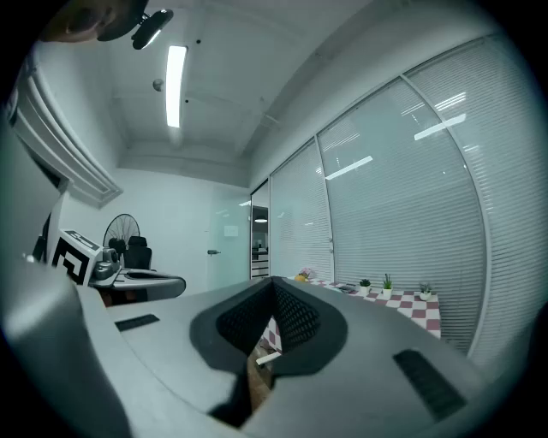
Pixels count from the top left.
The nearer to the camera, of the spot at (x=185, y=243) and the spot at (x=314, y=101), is the spot at (x=314, y=101).
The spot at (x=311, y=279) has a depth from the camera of one hundred ten centimetres.
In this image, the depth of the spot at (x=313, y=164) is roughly one hundred thirty-five centimetres.
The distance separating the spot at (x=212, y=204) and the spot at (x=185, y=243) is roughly eighty-nine centimetres.
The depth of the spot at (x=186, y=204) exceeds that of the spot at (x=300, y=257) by seventy-seven centimetres.
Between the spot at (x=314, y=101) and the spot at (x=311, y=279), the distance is two hundred nine centimetres.
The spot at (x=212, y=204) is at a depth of two hundred forty centimetres.
